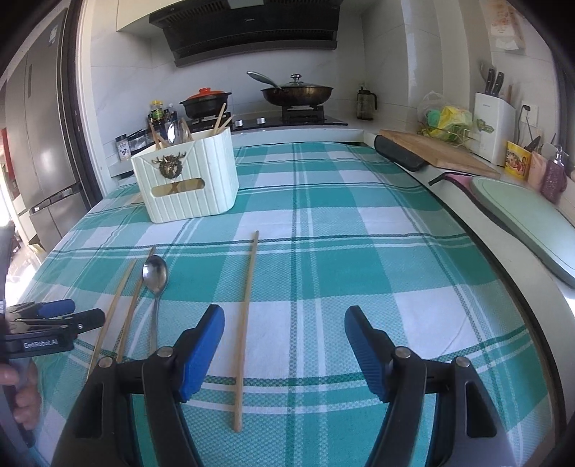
[INFO] the spot at pixel x=385, y=101 or the spot at pixel x=347, y=184 farther away: spot at pixel x=385, y=101
[INFO] lens-to-spot at pixel x=143, y=214 distance (cm): 37.7
[INFO] camera depth of the spot at pixel x=166, y=334 (cm): 17.4
[INFO] farther target (the spot at pixel x=164, y=122, the spot at pixel x=350, y=352): spot at pixel x=164, y=122
[INFO] the spot at pixel x=349, y=256 distance from viewpoint (cm): 24.2
